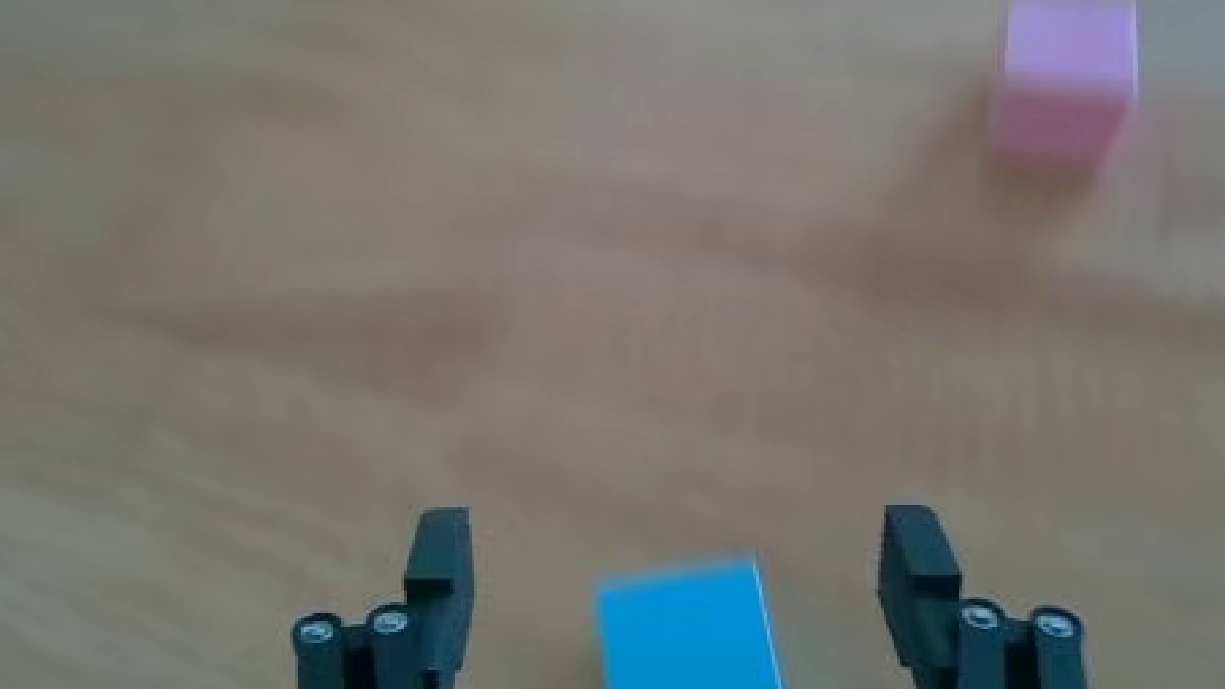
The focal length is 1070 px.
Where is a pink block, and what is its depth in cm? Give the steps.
Location: (1063, 80)
Edge pixels: (1002, 74), (1136, 96)
Size in the image = √((1136 - 1002)² + (96 - 74)²) = 136 px
Actual size ≈ 3.1 cm
Distance from the camera = focal length × actual size / size in the image = 1070 × 3.1 / 136 = 24.4 cm
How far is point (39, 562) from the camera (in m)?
0.241
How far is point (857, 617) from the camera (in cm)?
21.6
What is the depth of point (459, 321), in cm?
26.6
